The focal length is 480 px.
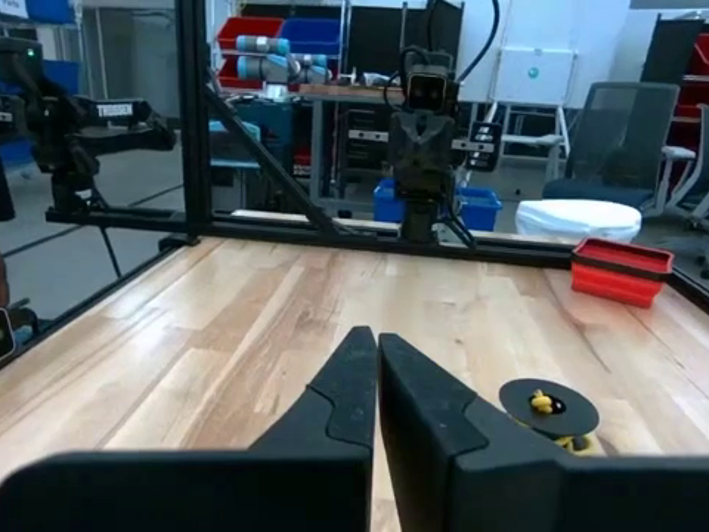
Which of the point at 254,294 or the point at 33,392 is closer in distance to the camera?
the point at 33,392

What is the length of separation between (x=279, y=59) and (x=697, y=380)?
244.8 centimetres

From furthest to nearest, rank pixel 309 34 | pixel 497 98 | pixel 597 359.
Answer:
pixel 497 98
pixel 309 34
pixel 597 359

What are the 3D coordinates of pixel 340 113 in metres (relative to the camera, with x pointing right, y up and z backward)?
(-0.088, 0.907, -2.847)

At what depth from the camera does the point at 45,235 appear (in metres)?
3.122

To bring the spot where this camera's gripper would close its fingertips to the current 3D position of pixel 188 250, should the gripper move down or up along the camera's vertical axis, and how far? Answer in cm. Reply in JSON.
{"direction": "up", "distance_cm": 4.3}

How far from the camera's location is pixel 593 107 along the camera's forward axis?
114.26 inches

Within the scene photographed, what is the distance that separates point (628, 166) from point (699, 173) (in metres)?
0.619

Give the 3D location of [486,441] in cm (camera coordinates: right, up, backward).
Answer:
(1.7, -2.2, -6.2)

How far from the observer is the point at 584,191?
272.1 cm

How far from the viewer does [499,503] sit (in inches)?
1.93

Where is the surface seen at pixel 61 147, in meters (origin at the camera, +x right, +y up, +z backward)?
(-0.467, 0.189, -0.735)

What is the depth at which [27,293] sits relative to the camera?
88.48 inches

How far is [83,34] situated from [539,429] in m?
5.395

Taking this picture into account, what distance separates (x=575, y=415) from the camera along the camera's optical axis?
34.2 cm

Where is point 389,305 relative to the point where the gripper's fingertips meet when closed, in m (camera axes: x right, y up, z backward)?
(0.035, -0.028, -0.467)

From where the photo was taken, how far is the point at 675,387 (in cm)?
45.0

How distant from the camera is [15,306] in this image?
0.416 m

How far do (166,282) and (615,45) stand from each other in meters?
5.113

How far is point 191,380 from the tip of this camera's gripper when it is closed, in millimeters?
338

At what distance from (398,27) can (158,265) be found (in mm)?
3634

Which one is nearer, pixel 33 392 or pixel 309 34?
pixel 33 392

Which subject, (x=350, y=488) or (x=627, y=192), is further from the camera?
(x=627, y=192)

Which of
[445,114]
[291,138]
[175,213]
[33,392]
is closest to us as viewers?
[33,392]

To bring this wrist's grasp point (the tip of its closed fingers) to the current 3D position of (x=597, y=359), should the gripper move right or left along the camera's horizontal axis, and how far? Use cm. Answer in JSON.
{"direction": "right", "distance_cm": 23.7}

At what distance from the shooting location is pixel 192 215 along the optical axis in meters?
0.776

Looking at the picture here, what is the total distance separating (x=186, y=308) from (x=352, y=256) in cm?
28.3
